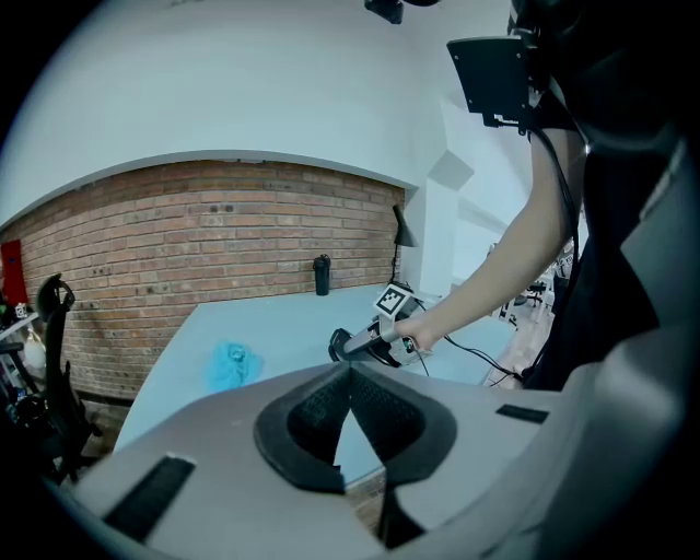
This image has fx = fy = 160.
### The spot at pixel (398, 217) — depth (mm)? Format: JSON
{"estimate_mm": 930}

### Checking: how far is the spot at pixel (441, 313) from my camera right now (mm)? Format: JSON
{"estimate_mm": 273}

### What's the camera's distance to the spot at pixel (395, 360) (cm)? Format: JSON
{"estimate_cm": 31}

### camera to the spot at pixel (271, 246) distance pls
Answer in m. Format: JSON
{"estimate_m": 0.77}

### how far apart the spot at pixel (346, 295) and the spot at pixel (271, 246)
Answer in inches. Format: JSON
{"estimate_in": 18}

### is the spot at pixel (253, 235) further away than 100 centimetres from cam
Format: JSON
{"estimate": false}

